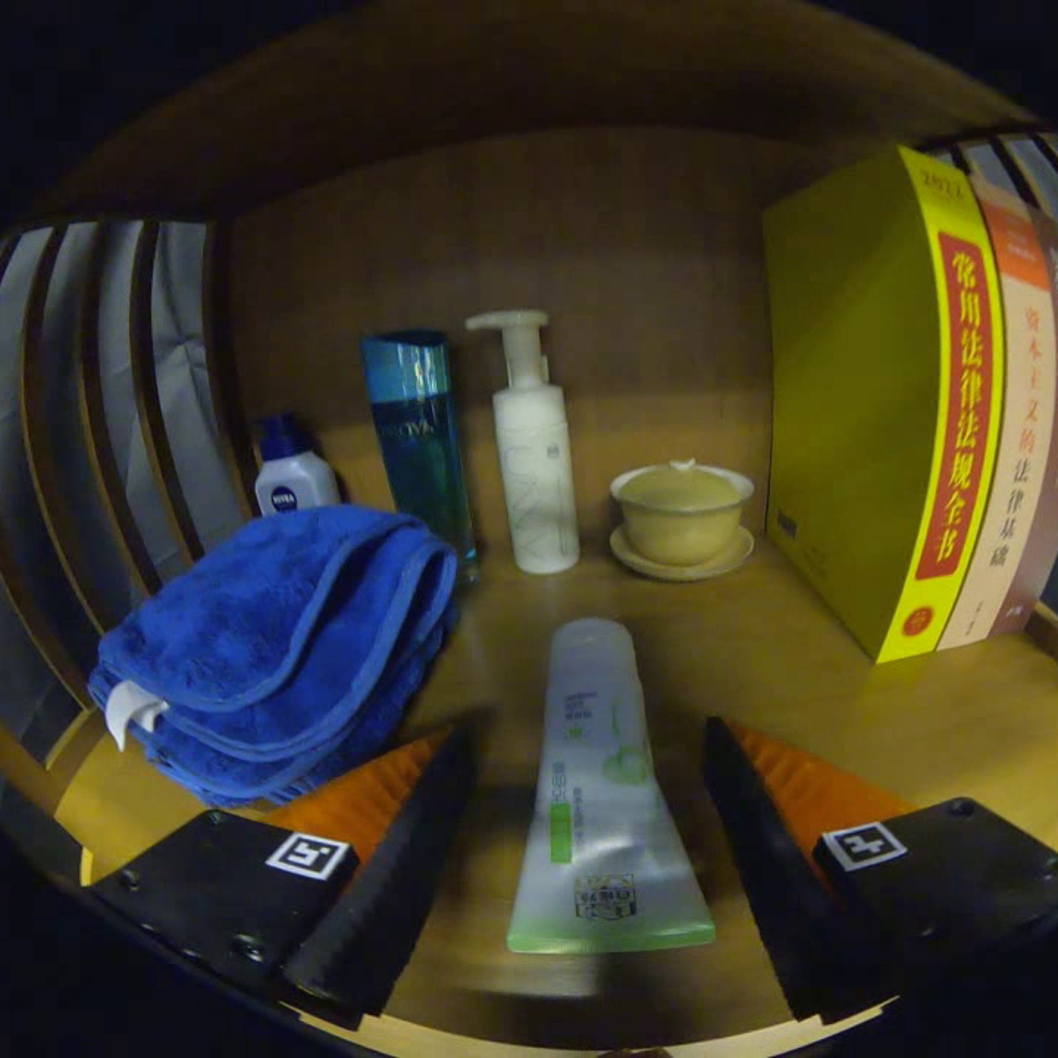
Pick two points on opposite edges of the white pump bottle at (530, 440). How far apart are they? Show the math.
True size: about 4.4 cm
Edges: (496, 448), (567, 433)
Size in pixels = sqrt((567 - 496)^2 + (448 - 433)^2) = 73 px
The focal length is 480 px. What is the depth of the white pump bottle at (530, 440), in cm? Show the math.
Distance = focal length * true size / size in pixels = 480 * 4.4 / 73 = 28.9 cm
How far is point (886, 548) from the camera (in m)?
0.193
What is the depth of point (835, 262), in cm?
17.4
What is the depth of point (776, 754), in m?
0.116
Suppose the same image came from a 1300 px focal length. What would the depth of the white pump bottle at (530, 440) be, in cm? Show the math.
Distance = focal length * true size / size in pixels = 1300 * 4.4 / 73 = 78.4 cm
